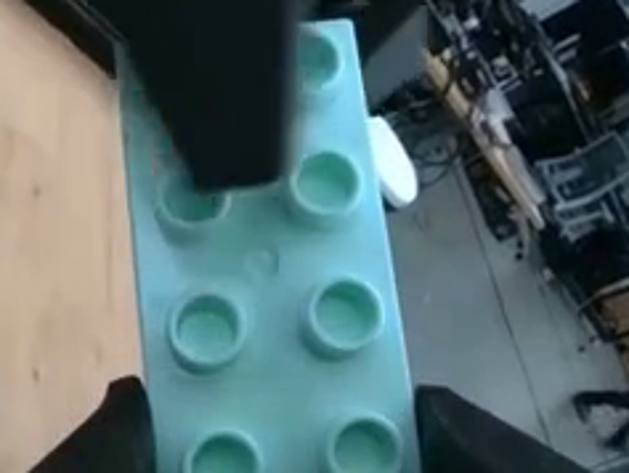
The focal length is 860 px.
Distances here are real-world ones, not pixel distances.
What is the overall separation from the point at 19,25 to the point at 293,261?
46.2cm

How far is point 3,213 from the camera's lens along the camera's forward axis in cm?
41.8

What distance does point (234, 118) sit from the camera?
0.284 ft

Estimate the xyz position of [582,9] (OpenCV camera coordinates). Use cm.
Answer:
(145.5, -124.8, 503.2)

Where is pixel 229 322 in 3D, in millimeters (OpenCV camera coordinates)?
(-10, 10, 101)

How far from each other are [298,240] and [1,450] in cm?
29.1

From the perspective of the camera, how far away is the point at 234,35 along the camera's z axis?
87mm

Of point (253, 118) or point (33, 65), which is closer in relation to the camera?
point (253, 118)

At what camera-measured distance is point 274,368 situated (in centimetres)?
10.0

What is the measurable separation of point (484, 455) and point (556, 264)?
5.504m

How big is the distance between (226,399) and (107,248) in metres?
0.405

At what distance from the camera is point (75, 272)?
1.475 feet

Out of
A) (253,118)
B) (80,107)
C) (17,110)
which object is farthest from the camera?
(80,107)

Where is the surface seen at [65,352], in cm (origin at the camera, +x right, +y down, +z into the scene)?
(-12.4, 5.7, 41.4)

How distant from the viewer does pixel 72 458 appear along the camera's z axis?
3.09 inches

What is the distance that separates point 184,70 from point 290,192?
2.2 cm

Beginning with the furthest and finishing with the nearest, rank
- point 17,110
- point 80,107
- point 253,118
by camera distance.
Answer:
1. point 80,107
2. point 17,110
3. point 253,118

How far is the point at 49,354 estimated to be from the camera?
40.2cm

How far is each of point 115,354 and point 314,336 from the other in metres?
0.370

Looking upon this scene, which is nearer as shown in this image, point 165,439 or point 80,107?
point 165,439

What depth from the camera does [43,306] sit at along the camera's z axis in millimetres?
414

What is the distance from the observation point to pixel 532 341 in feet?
16.521
